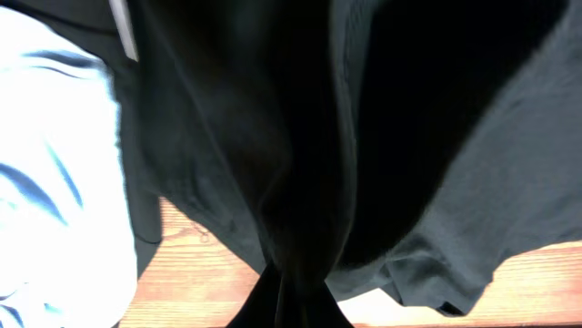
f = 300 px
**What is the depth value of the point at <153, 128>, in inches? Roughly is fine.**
It's 6 inches away.

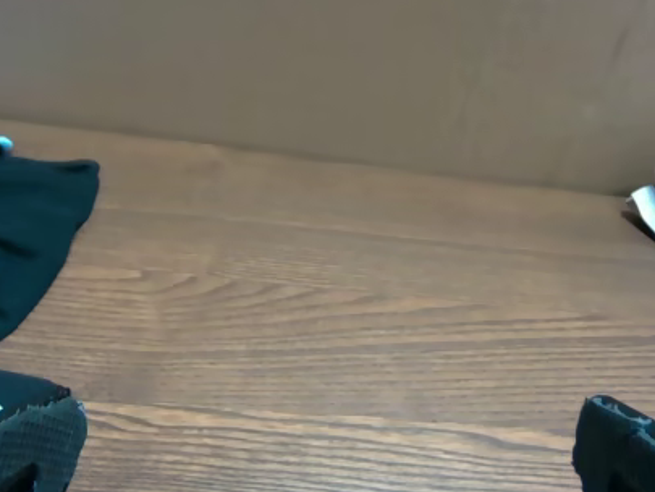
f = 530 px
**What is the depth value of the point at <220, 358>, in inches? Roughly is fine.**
It's 13 inches away.

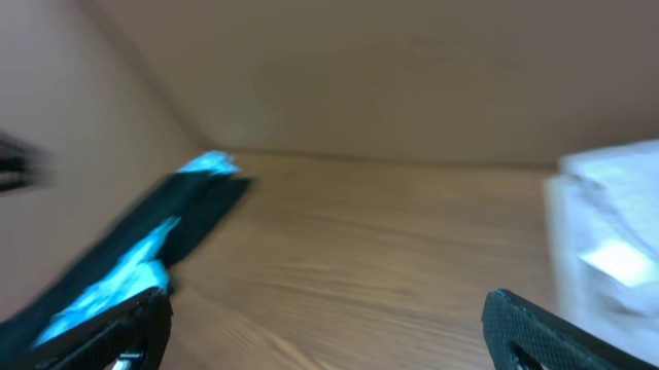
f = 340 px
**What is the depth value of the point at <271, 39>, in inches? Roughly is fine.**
It's 23 inches away.

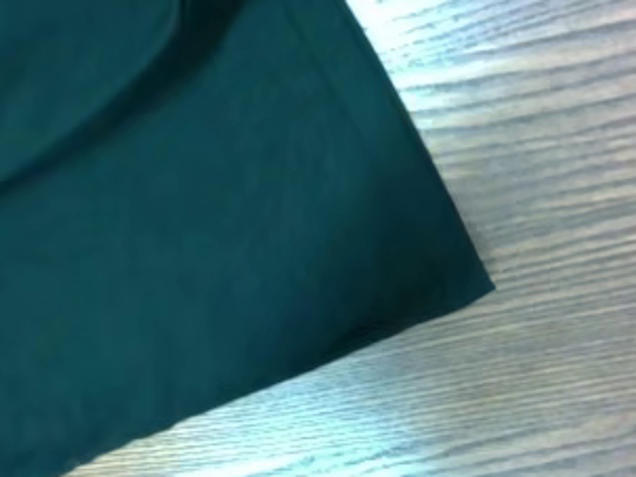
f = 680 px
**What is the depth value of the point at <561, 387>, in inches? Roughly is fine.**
It's 12 inches away.

